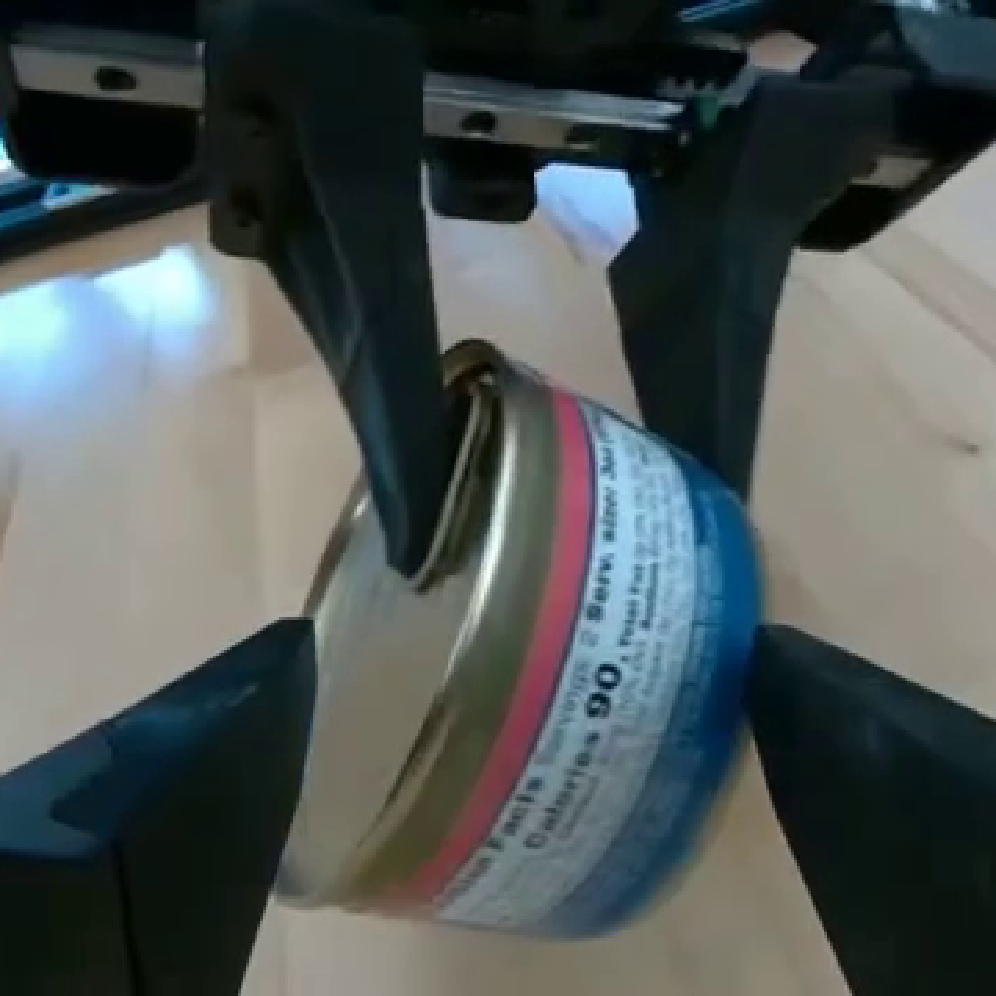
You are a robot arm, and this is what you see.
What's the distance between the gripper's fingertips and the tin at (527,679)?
0.006 m.
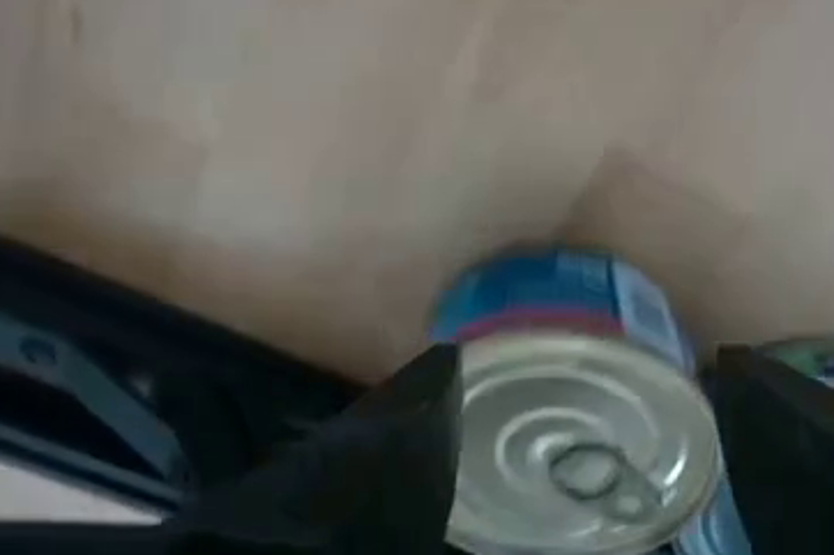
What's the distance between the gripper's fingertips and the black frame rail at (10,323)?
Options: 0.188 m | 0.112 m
0.188 m
